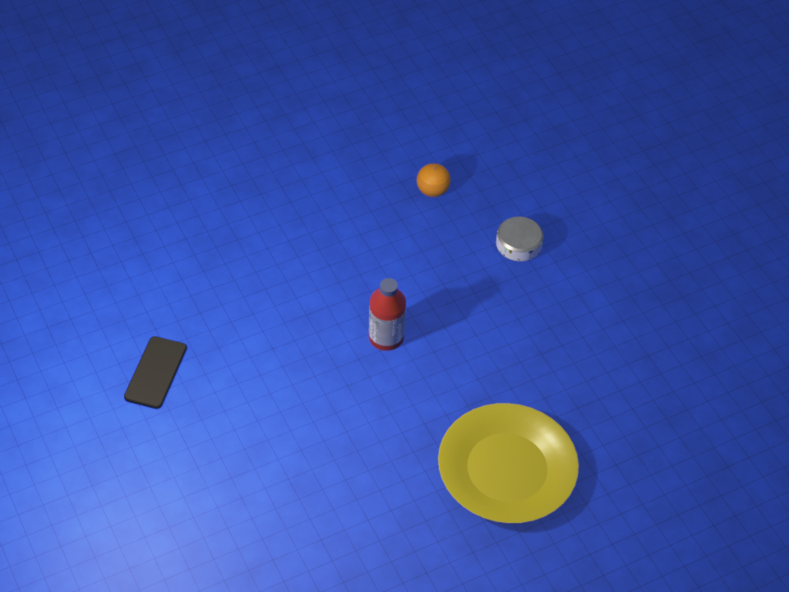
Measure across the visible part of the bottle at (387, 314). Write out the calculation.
Real size: about 6.1 cm
Edges: (369, 313), (404, 315)
Apparent size = sqrt((404 - 369)^2 + (315 - 313)^2) = 35 px
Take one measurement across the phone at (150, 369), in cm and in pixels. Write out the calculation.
Real size: about 6.7 cm
Edges: (138, 364), (173, 380)
Apparent size = sqrt((173 - 138)^2 + (380 - 364)^2) = 38 px
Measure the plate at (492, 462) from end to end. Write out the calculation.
Real size: about 23.3 cm
Edges: (438, 462), (578, 462)
Apparent size = 578 - 438 = 140 px
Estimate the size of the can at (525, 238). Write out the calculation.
Real size: about 8.4 cm
Edges: (496, 238), (542, 238)
Apparent size = 542 - 496 = 46 px
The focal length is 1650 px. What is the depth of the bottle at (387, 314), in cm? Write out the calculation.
Distance = focal length * real size / apparent size = 1650 * 6.1 / 35 = 287.6 cm
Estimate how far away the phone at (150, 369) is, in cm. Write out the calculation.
Distance = focal length * real size / apparent size = 1650 * 6.7 / 38 = 290.9 cm
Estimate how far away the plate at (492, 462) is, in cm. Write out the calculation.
Distance = focal length * real size / apparent size = 1650 * 23.3 / 140 = 274.6 cm
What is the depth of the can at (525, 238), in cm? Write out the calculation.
Distance = focal length * real size / apparent size = 1650 * 8.4 / 46 = 301.3 cm
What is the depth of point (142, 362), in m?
2.846
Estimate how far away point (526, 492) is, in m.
2.716
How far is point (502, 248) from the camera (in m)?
3.012
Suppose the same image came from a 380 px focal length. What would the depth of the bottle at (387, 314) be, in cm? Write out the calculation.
Distance = focal length * real size / apparent size = 380 * 6.1 / 35 = 66.2 cm
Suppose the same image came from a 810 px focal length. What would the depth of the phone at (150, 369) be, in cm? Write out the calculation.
Distance = focal length * real size / apparent size = 810 * 6.7 / 38 = 142.8 cm
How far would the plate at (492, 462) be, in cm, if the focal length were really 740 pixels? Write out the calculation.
Distance = focal length * real size / apparent size = 740 * 23.3 / 140 = 123.2 cm
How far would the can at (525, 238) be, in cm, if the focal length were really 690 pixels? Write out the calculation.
Distance = focal length * real size / apparent size = 690 * 8.4 / 46 = 126.0 cm
